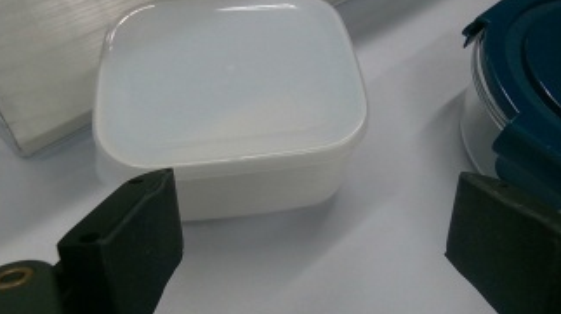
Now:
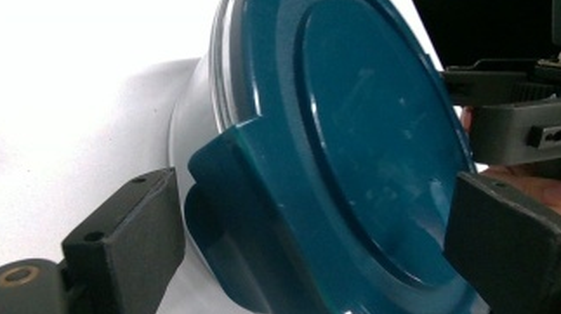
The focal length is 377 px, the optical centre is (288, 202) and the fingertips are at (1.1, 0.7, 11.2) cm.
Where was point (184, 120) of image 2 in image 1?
[471, 131]
